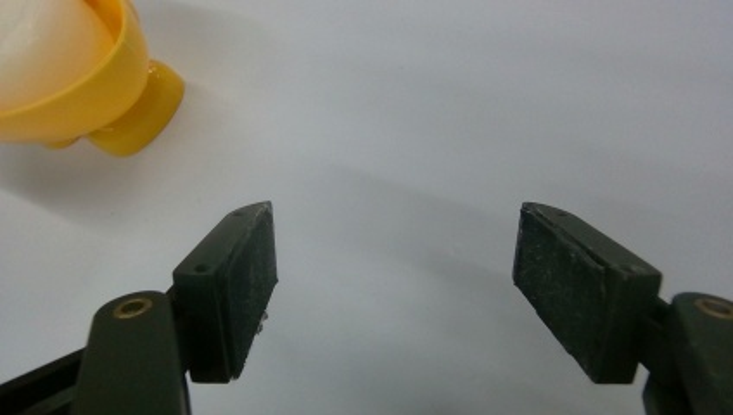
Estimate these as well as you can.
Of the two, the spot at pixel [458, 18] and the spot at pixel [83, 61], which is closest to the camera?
The spot at pixel [83, 61]
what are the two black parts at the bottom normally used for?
Gripping and holding objects
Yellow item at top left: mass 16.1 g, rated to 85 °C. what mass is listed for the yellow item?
The yellow item's listed mass is 16.1 g.
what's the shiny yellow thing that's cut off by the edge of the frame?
It's a small footed cup or bowl with a smooth white rounded thing in it.
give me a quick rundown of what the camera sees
Two black gripper fingers are open over a plain white surface, with nothing between them. At the top left, a yellow footed holder with a smooth white rounded object in it is partly out of frame.
